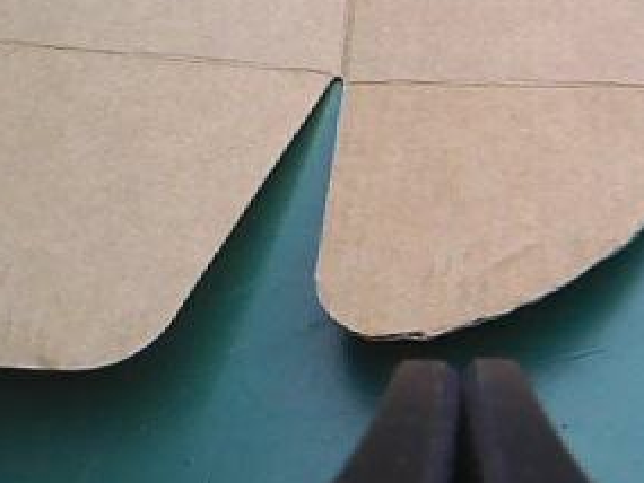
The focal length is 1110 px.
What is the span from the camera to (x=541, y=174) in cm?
27.9

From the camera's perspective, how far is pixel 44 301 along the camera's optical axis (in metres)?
0.277

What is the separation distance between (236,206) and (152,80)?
5.0 cm

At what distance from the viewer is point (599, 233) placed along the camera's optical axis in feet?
0.884

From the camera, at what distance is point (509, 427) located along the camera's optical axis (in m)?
0.102

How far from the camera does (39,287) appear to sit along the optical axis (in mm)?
279

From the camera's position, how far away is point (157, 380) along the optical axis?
27.5 centimetres

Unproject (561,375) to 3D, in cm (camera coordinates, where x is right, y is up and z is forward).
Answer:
(5.5, -3.1, 25.8)

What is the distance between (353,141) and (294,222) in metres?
0.027

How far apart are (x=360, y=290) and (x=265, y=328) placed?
25 millimetres

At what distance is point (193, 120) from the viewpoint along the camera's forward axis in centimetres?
30.0

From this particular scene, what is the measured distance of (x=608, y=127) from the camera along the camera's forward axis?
283 mm

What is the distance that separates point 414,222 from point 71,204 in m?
0.087

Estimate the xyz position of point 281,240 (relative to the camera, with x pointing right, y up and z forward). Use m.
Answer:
(-0.010, 0.000, 0.286)

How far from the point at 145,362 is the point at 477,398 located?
179 mm

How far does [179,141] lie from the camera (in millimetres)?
297

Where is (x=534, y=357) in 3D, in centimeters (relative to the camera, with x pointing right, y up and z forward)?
(5.0, -2.7, 26.1)
